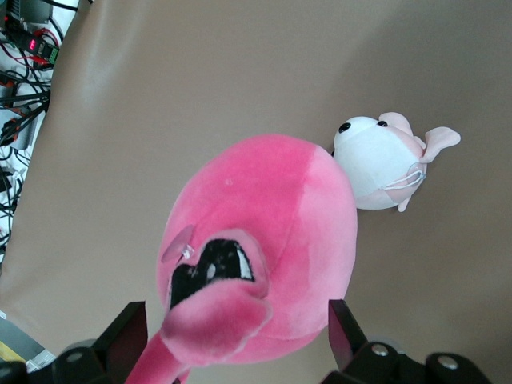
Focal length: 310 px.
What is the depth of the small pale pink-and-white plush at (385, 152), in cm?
34.2
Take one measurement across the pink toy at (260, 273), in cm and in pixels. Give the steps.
Real size ~ 11.4 cm
Endpoints: (160, 248), (344, 294)
Size in the image = sqrt((344 - 160)**2 + (294 - 248)**2) = 190 px
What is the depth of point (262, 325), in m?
0.125
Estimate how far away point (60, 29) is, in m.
0.562
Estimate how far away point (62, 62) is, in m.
0.586
